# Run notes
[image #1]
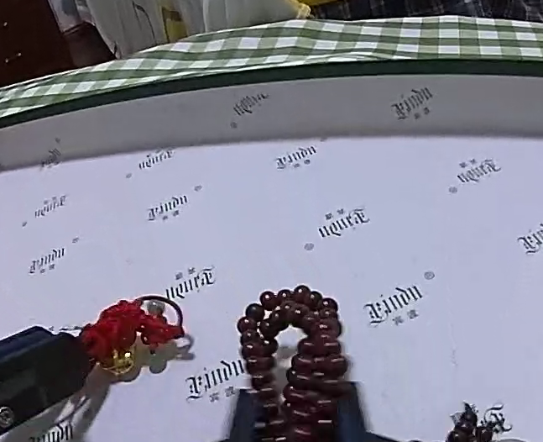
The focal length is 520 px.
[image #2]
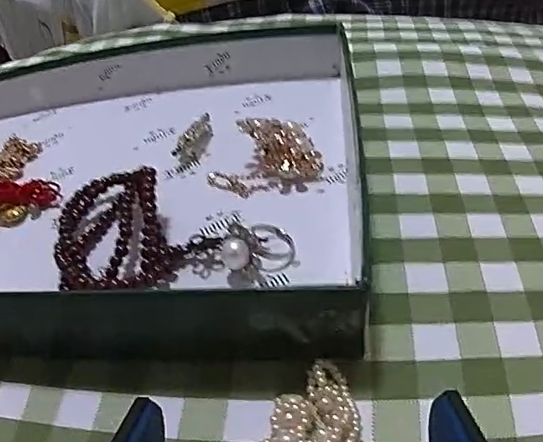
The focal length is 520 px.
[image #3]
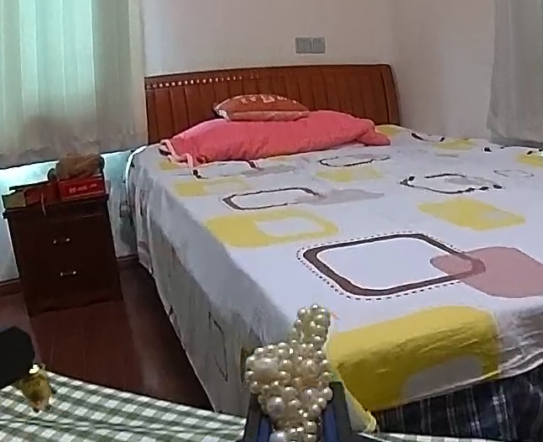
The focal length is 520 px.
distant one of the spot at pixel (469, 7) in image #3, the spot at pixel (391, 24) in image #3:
The spot at pixel (391, 24) in image #3.
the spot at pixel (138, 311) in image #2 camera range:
14.6 cm.
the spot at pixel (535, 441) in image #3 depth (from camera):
59.6 cm.
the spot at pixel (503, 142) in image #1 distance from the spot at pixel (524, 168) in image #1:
1.8 cm.
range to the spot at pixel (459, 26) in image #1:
35.4 cm.
